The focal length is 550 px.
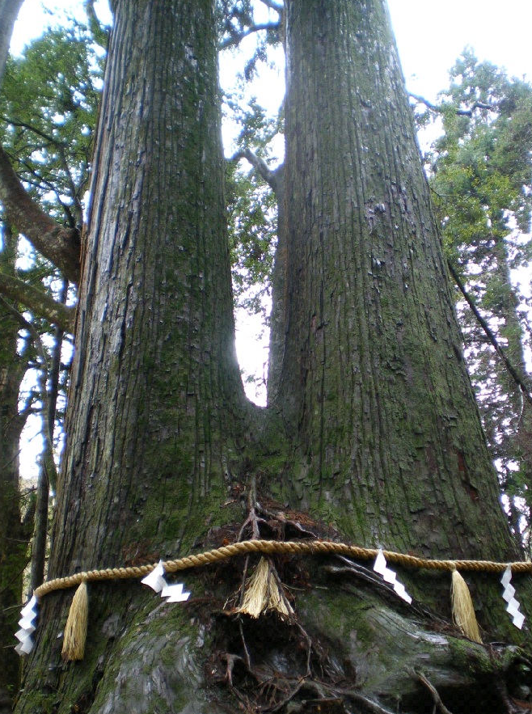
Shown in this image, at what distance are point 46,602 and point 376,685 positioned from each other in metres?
1.17

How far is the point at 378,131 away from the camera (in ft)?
9.14

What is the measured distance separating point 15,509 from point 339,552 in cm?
607

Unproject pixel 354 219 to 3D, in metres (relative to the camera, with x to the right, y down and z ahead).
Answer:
(0.41, -0.63, 2.54)

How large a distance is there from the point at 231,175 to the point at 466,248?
5.33m

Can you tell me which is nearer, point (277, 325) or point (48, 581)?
point (48, 581)

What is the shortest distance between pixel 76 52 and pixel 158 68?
339cm

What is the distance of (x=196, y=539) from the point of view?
1.86 metres

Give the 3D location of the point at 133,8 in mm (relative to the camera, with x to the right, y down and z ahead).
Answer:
(-729, -1921, 3075)

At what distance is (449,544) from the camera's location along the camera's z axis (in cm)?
187

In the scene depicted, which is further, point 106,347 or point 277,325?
point 277,325

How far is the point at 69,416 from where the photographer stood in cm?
234

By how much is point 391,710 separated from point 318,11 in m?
3.43

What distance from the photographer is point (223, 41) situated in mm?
6558

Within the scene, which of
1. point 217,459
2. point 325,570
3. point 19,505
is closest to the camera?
point 325,570

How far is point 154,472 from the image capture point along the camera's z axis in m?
2.01

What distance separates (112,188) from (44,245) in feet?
3.76

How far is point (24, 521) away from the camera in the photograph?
7254 mm

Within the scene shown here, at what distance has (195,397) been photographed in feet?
7.21

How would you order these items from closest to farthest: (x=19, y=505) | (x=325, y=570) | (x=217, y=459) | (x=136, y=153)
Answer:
(x=325, y=570) → (x=217, y=459) → (x=136, y=153) → (x=19, y=505)

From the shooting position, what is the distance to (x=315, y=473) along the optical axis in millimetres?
2118

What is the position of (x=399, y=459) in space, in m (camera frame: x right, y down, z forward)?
(0.49, 0.38, 2.00)

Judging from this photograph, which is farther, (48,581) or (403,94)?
(403,94)
